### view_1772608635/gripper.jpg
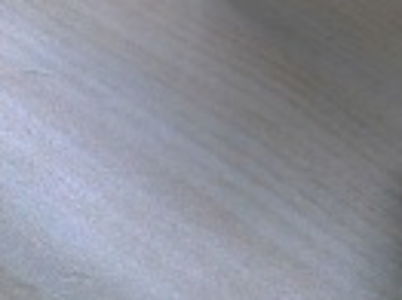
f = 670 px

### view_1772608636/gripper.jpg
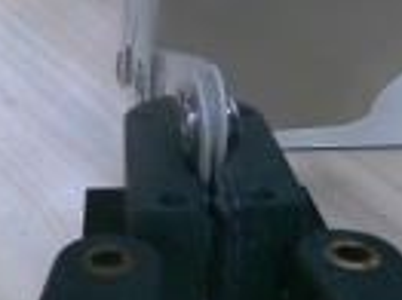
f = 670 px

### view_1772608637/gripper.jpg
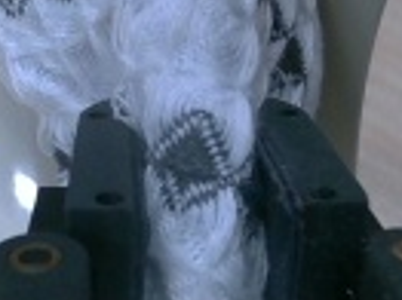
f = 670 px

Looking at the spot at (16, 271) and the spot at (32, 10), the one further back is the spot at (32, 10).
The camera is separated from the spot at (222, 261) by 8.5 cm.
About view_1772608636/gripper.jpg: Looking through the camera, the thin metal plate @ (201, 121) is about 9.4 cm away.
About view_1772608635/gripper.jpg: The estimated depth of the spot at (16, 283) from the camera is 10.0 cm.
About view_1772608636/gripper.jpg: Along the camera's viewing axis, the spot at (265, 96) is 18.6 cm out.
